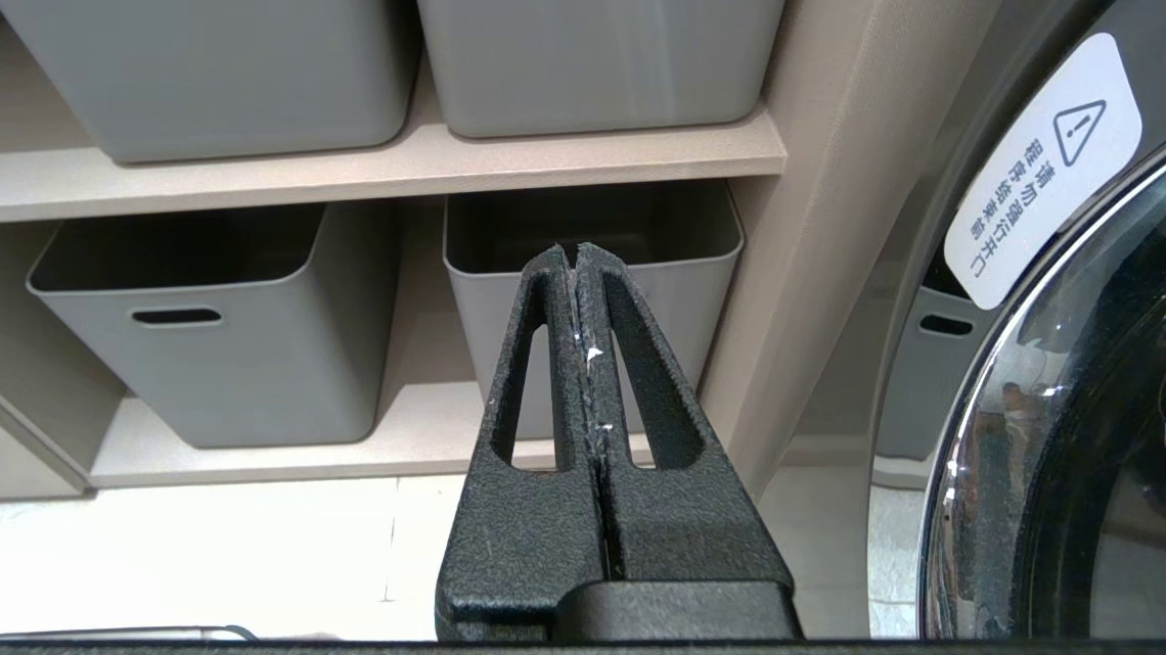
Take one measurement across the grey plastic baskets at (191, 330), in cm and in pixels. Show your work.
Real size ≈ 33.3 cm
Edge pixels: (75, 336), (391, 321)
Apparent size = √((391 − 75)² + (336 − 321)²) = 316 px
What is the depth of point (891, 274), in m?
0.332
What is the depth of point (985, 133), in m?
0.254
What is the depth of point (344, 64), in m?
0.426
